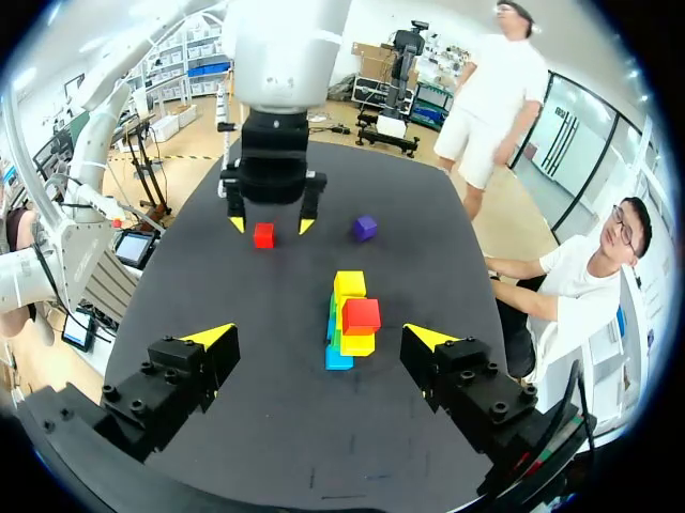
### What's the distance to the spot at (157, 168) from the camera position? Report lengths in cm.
165.5cm.

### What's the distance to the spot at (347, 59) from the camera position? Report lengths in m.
2.607m.

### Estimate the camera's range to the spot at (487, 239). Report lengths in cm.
157.2cm.

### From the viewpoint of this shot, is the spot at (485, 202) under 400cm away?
Yep.

